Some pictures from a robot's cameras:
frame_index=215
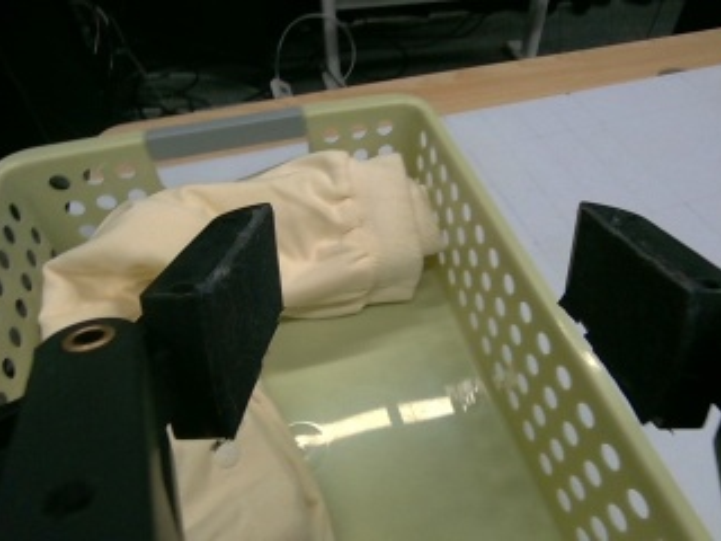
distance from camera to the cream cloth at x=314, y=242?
The camera is 0.248 m from the cream cloth at x=314, y=242.
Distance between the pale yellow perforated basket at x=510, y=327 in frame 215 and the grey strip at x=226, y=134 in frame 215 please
roughly 0.169 m
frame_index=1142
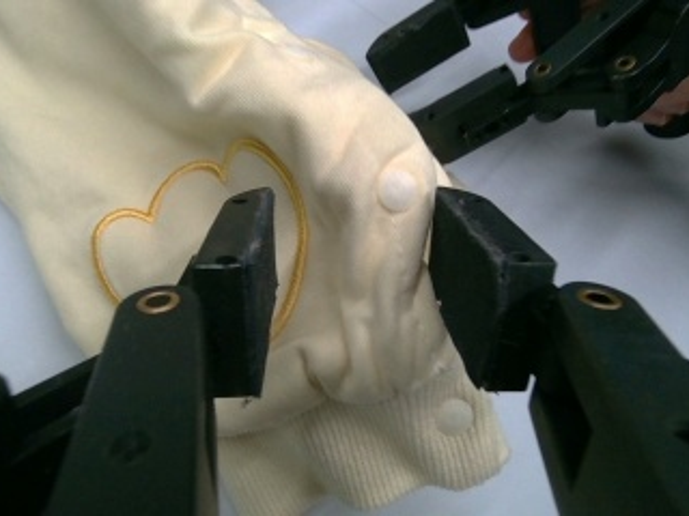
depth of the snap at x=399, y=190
Looks like 0.102 m.
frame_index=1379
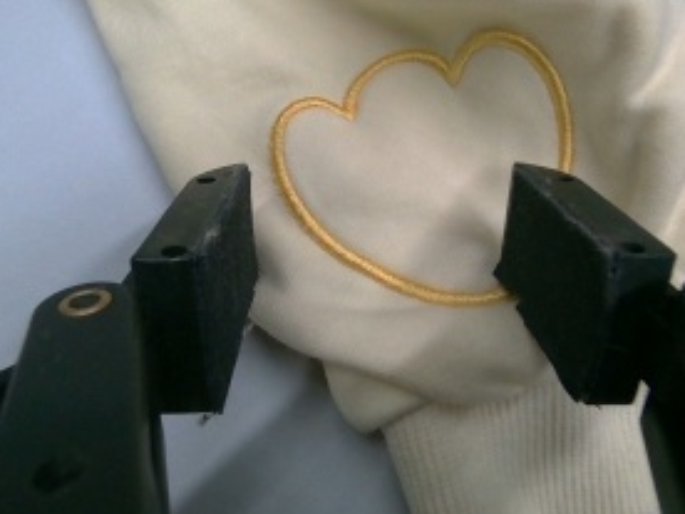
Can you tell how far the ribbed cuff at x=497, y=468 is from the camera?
Estimated at 0.103 m.
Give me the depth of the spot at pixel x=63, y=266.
The depth is 0.105 m.
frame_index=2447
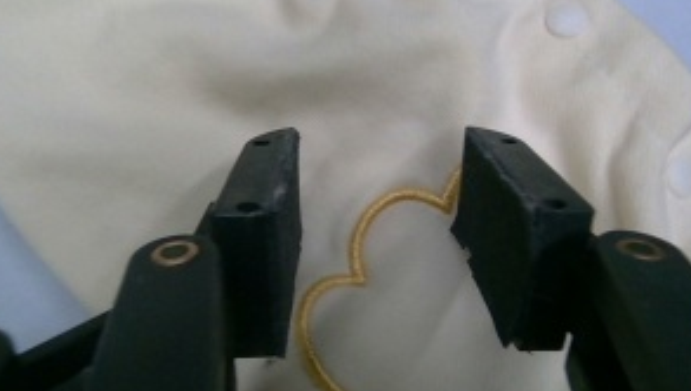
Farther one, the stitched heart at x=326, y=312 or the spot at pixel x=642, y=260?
The stitched heart at x=326, y=312 is deeper.
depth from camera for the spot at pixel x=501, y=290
0.087 m from the camera.
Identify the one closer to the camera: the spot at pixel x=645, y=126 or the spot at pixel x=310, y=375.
The spot at pixel x=310, y=375, I think.
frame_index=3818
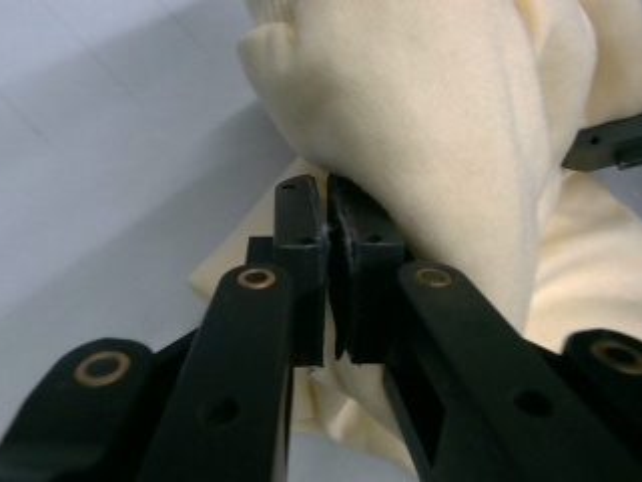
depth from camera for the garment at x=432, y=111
I'd estimate 0.074 m.
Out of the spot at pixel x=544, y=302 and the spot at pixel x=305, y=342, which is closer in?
I'd say the spot at pixel x=305, y=342.
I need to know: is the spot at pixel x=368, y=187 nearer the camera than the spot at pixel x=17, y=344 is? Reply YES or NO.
YES.
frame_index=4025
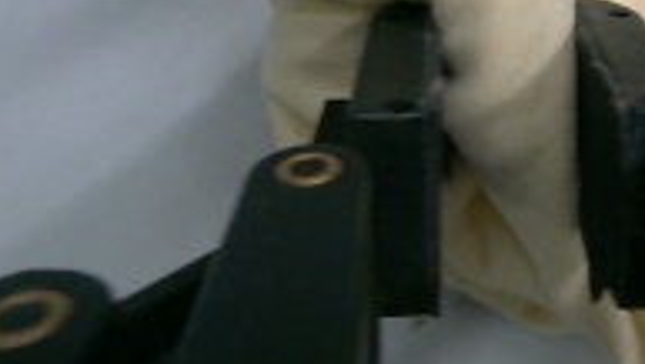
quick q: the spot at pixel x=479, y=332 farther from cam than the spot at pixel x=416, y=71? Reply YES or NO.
YES.
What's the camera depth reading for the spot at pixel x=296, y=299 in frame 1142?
0.114 m or so.
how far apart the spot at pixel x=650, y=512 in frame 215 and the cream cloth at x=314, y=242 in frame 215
Around 0.177 m, point to point.
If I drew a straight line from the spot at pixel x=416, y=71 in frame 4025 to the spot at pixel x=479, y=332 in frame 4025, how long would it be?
The distance is about 0.053 m.
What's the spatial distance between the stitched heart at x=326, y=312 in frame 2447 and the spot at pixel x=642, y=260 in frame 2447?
I get 0.062 m.
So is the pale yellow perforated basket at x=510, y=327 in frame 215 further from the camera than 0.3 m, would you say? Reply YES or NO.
NO.
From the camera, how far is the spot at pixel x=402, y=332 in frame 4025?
About 0.118 m from the camera.
